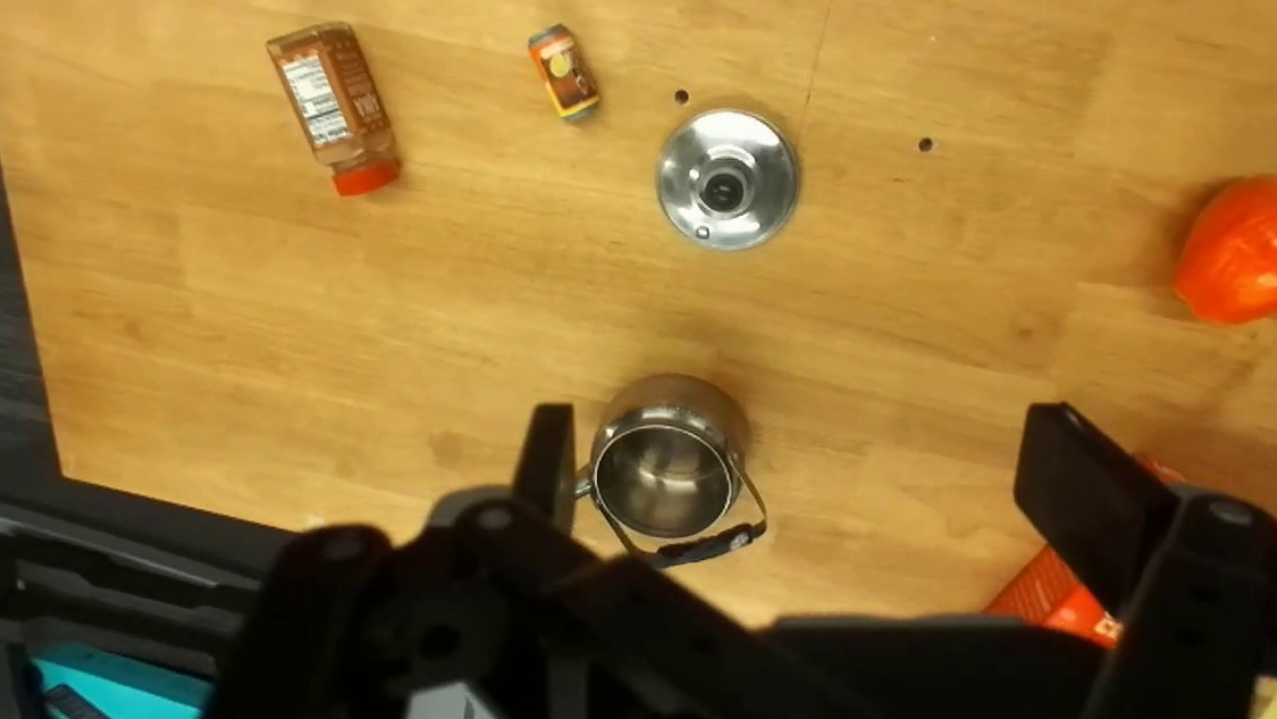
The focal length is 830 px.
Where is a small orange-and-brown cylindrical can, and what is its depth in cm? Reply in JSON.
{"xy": [563, 72], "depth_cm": 52.4}
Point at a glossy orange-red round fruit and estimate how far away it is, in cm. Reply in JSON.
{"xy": [1263, 250], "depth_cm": 46.4}
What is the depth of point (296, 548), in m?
0.105
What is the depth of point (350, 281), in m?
0.645
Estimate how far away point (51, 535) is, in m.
1.238
